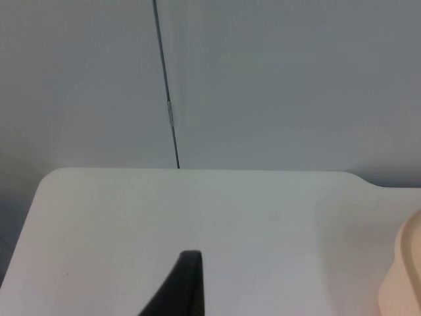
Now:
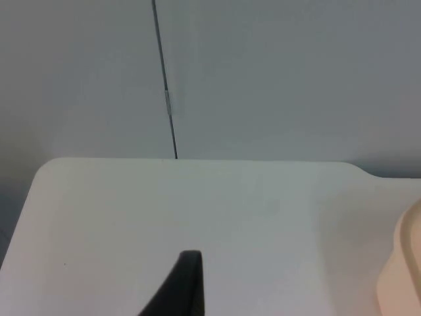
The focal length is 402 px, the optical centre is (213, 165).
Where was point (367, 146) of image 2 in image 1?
[367, 156]
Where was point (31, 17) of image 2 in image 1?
[36, 31]
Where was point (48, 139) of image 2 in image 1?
[51, 150]
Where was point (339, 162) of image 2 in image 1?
[340, 171]
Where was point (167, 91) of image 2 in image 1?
[169, 102]
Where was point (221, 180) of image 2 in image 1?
[222, 190]
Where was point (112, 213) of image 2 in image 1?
[114, 223]
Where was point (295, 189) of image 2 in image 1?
[296, 199]
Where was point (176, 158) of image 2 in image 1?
[178, 168]
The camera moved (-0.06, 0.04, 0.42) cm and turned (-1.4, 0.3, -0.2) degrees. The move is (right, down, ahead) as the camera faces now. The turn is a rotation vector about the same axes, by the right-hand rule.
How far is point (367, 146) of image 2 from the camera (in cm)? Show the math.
In image 1: (367, 156)
Lens distortion: small
Corrected for the turn = (367, 156) rotated by (1.4, -0.3, 0.2) degrees = (365, 147)
Disparity in x = 365 - 367 = -2 px, too small to triangulate
Depth ≈ 61.2 cm
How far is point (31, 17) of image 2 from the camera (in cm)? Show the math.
In image 1: (36, 31)
Lens distortion: small
Corrected for the turn = (36, 31) rotated by (1.4, -0.3, 0.2) degrees = (32, 19)
Disparity in y = 19 - 17 = 2 px, too small to triangulate
Depth ≈ 45.7 cm
